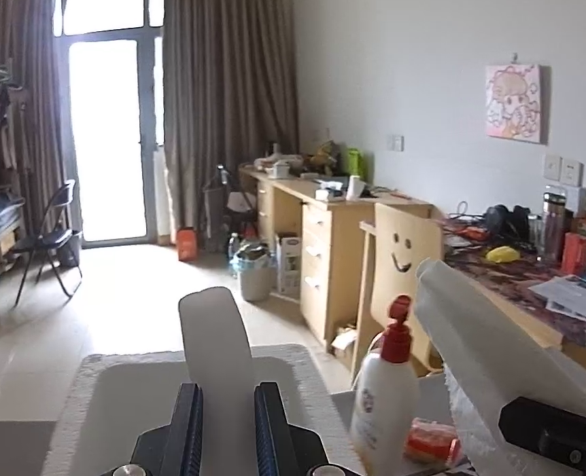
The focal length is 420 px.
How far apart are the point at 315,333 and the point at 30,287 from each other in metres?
2.121

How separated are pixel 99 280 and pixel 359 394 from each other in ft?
9.445

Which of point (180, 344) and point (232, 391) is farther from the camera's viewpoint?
point (180, 344)

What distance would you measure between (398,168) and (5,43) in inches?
131.09

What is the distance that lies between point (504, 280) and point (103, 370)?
0.984 meters

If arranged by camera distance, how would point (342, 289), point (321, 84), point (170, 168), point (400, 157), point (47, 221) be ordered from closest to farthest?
point (342, 289) → point (400, 157) → point (47, 221) → point (321, 84) → point (170, 168)

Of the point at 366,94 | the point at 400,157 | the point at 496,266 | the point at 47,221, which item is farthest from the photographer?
the point at 47,221

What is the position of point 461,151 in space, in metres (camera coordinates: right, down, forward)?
(0.778, -0.407, 1.784)

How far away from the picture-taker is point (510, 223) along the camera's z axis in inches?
50.81

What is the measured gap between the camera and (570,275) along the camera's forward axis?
1048 millimetres

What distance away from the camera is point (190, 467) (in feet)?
0.263

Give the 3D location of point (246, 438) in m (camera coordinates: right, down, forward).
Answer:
(-0.013, 0.059, 0.114)

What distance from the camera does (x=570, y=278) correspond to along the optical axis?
101.3 centimetres

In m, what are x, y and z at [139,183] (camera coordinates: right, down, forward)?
(-1.390, -0.523, 3.657)

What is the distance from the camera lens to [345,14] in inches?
104.45

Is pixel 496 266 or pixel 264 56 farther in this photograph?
pixel 264 56

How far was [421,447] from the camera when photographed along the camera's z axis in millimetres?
397

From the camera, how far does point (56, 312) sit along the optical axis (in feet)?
7.569

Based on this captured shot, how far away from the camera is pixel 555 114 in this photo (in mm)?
1251

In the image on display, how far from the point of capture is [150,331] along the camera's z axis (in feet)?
7.099

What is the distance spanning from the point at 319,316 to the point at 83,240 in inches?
101.23

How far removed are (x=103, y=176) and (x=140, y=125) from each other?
57.7cm

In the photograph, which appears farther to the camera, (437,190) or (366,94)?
(366,94)
